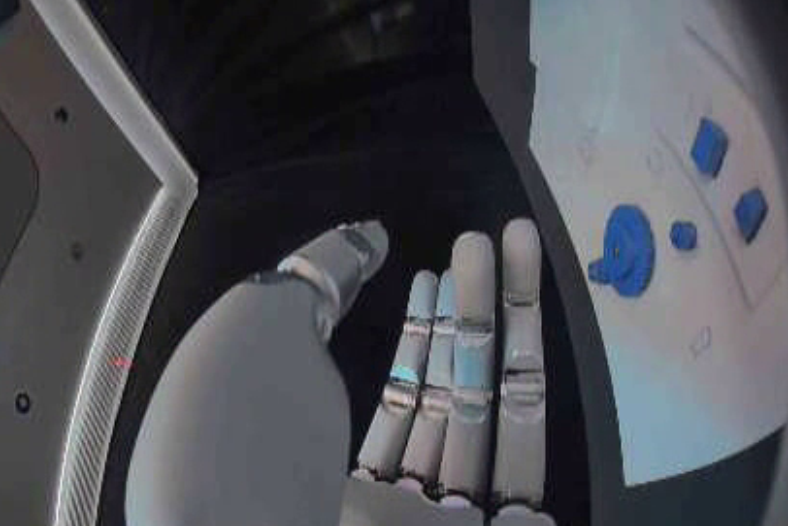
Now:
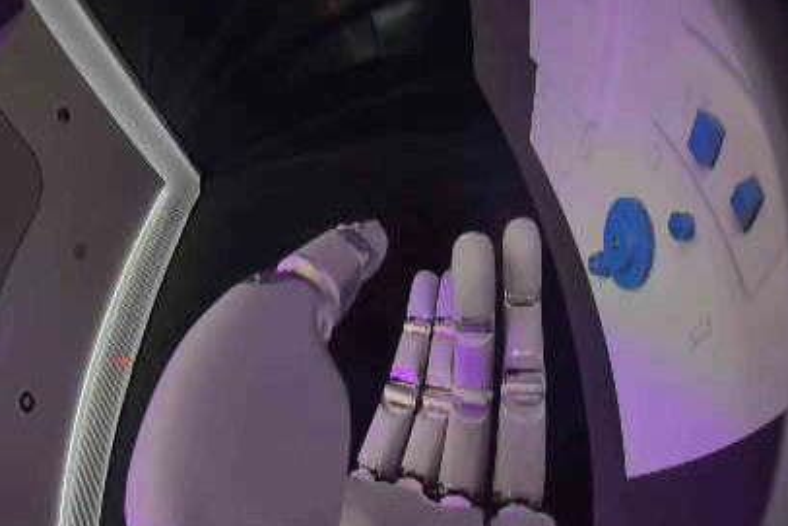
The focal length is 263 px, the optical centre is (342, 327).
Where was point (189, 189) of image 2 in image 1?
[187, 189]
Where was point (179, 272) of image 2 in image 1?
[177, 273]
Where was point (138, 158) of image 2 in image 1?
[137, 158]
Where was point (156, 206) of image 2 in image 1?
[154, 207]
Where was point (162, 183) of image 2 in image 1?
[159, 184]
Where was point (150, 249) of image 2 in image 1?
[148, 249]
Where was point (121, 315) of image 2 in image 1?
[119, 315]
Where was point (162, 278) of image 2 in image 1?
[160, 279]
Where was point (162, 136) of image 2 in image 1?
[160, 136]
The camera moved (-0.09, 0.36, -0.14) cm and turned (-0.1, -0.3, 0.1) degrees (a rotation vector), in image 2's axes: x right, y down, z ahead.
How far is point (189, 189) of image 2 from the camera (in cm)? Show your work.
Match in image 1: (187, 189)
Lens distortion: too large to triangulate
Estimated depth ≈ 149.2 cm
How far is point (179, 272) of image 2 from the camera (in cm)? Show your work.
Match in image 1: (177, 273)
Lens distortion: too large to triangulate
Estimated depth ≈ 125.1 cm
